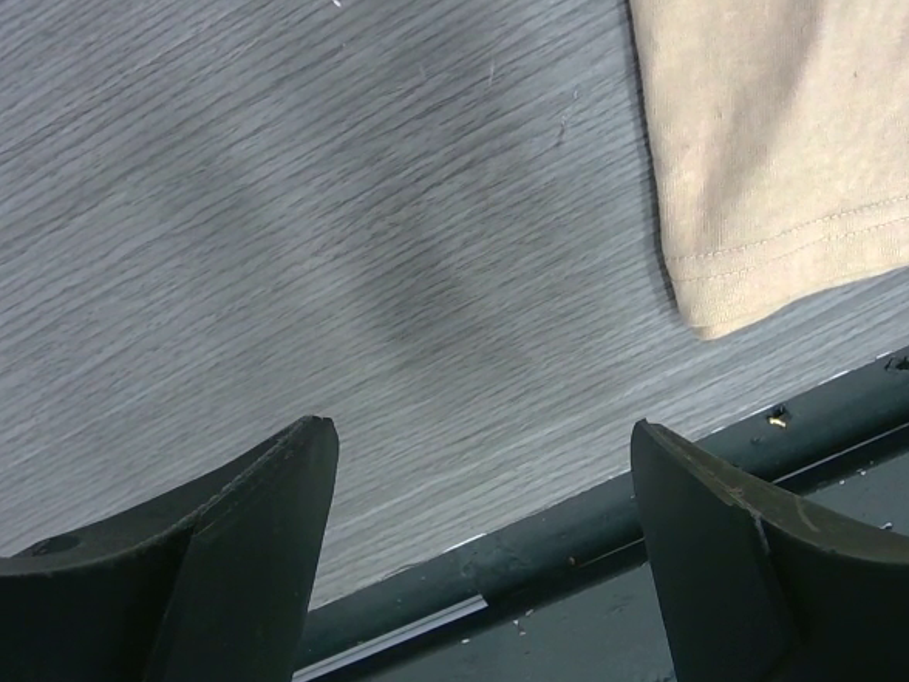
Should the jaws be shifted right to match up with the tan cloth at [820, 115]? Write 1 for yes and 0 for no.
1

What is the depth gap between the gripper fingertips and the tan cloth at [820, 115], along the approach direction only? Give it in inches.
3.0 inches forward.

